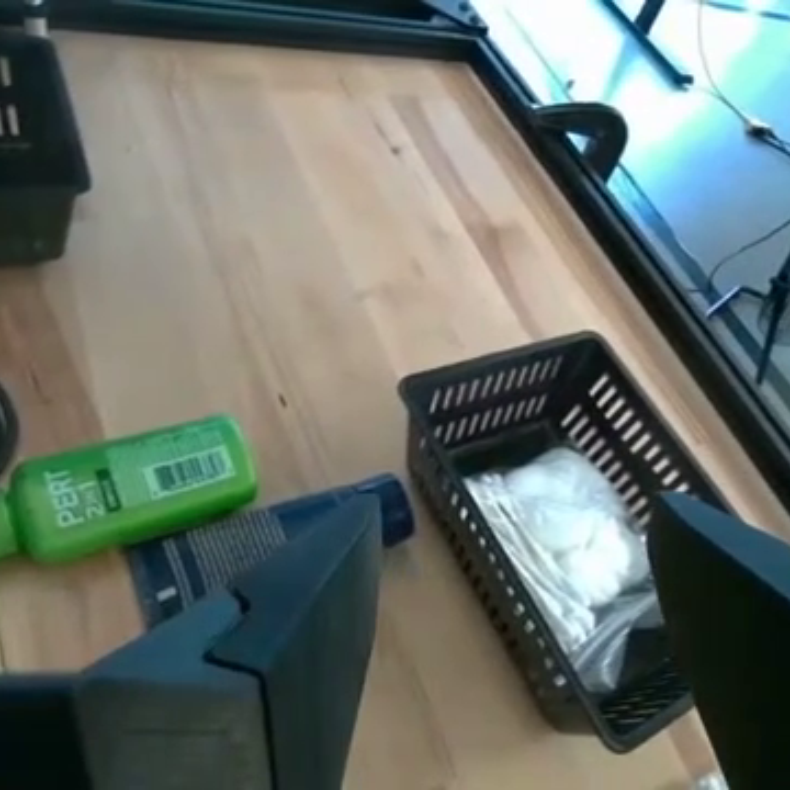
After a 40cm push forward along its pointing axis, is the end effector still shy of the black basket at (540,396)? True or false?
Answer: False
Would you say the green bottle at (106,494) is less than 8cm from the gripper's fingertips? True or false?
Answer: False
Where does the black basket at (540,396) sit laterally compared with the fingertips (cm)? Just the number. Count right as positive.
Answer: +2.8
